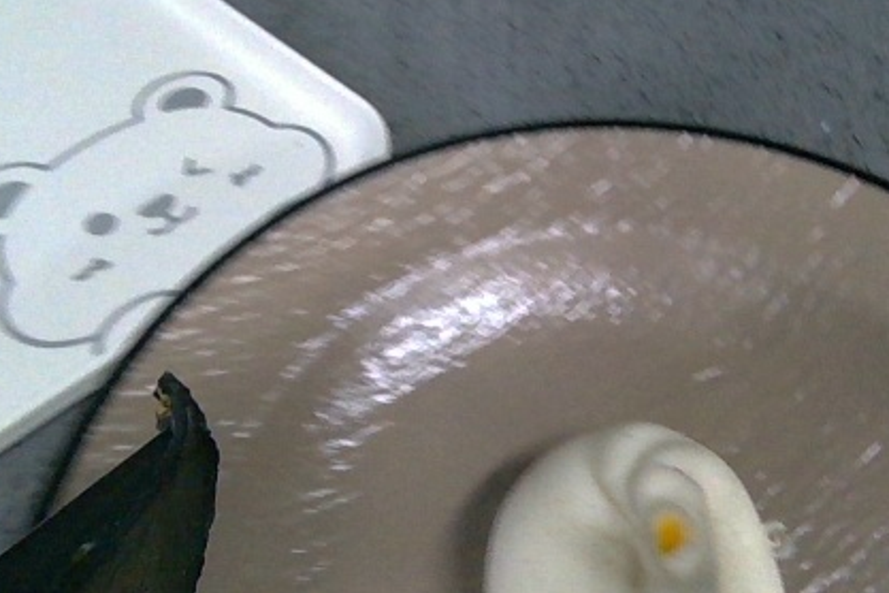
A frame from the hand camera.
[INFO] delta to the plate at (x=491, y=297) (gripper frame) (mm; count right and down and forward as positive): -6, 41, 99
